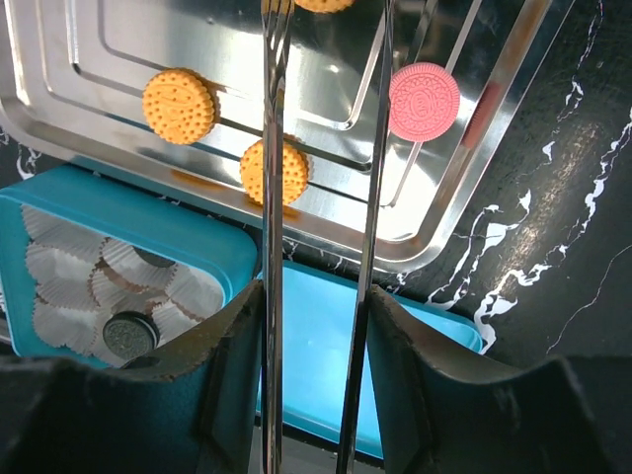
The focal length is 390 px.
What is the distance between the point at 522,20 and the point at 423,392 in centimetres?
21.6

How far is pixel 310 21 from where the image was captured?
224 mm

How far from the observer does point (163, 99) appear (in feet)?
0.824

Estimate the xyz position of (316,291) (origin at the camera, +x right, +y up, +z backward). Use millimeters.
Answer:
(-3, -41, -315)

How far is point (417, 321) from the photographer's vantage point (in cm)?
10.2

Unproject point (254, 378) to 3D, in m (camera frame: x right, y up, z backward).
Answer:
(-0.020, -0.041, -0.116)

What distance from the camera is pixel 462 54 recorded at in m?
0.216

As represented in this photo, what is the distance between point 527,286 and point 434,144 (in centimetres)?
12.7

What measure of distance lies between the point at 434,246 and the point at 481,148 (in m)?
0.071

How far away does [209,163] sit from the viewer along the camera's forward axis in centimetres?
28.0

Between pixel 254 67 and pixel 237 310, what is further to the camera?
pixel 254 67

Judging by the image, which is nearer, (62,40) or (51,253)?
(62,40)

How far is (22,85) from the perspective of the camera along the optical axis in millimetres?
279

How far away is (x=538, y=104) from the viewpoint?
0.221 m

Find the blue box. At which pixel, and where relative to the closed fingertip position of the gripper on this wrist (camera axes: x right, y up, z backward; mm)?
[128,209], offset (-137, 42, -131)

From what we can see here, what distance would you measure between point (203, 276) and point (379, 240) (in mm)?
151

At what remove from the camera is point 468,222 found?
264 mm

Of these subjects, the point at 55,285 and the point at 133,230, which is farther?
the point at 55,285
